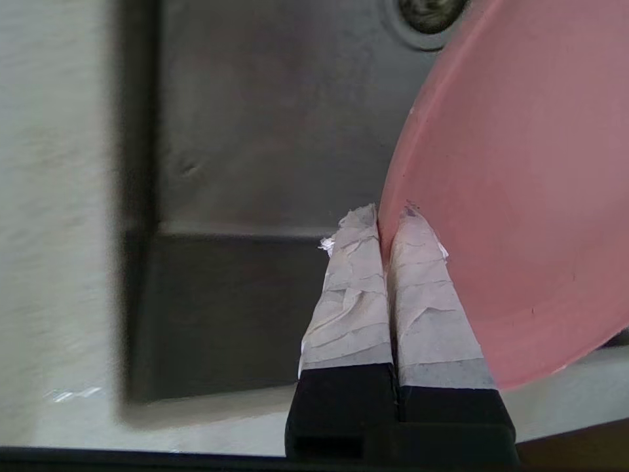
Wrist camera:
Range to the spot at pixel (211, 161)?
40.9 cm
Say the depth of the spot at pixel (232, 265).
41.0 cm
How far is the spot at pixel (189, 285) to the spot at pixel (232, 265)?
5.0 cm
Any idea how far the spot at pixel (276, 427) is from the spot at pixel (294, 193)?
23.0 cm
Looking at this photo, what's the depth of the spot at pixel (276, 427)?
31.8 cm
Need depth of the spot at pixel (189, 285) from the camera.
37.3 cm
